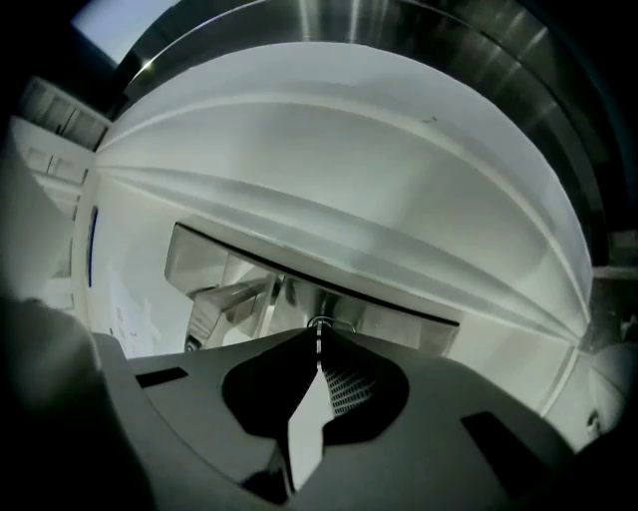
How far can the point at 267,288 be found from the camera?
113mm

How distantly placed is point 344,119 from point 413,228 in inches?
3.16

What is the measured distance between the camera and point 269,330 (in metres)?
0.117

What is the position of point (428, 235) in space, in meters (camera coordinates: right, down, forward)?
(0.068, -0.013, 0.083)

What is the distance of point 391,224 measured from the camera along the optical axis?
0.085m

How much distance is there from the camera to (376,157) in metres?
0.077

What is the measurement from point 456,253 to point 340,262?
80mm

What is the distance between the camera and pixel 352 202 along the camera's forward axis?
0.283ft

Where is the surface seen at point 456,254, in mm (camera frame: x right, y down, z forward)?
(91, -1, 82)

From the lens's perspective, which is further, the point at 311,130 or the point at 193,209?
the point at 193,209

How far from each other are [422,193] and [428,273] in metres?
0.052

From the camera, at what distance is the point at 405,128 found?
0.069 meters

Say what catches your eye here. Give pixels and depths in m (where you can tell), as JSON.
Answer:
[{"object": "handle", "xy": [231, 298], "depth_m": 0.084}, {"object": "thin key", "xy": [318, 338]}, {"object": "plate", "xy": [409, 322], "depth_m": 0.110}]

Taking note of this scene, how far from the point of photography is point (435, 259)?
0.085m

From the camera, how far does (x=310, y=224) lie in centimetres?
9.3

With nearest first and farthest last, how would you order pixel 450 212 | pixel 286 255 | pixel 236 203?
pixel 450 212 < pixel 236 203 < pixel 286 255

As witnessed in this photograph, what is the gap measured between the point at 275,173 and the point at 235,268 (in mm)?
82
